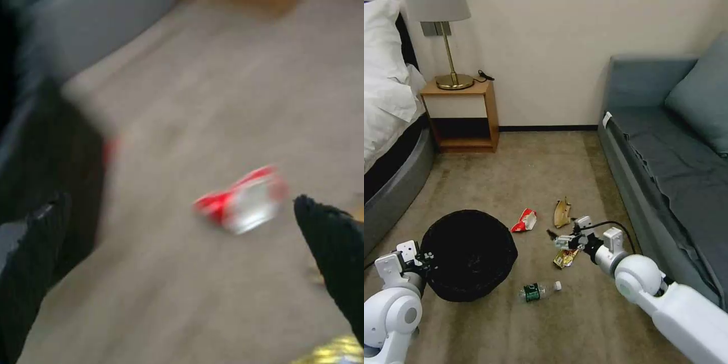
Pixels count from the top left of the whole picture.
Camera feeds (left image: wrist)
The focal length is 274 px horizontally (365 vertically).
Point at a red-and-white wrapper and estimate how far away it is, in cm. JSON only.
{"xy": [243, 200], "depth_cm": 52.8}
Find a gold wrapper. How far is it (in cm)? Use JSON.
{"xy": [325, 361], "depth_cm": 38.7}
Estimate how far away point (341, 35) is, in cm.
87.6
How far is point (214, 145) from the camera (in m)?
0.658
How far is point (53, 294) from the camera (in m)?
0.499
